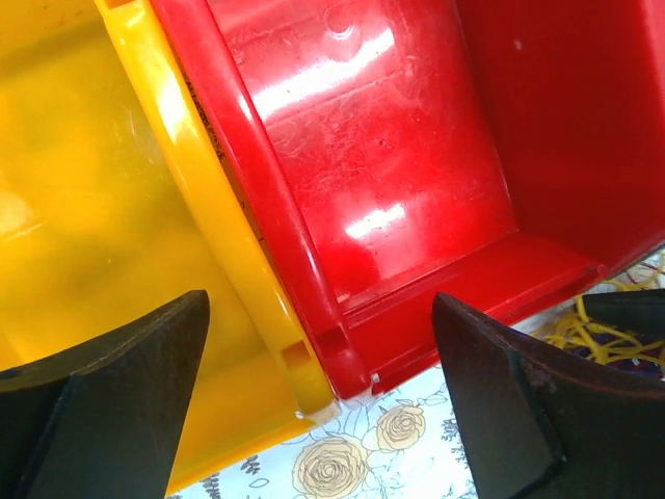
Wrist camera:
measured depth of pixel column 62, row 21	139 mm
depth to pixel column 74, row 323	162 mm
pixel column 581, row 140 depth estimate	137 mm
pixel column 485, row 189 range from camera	183 mm
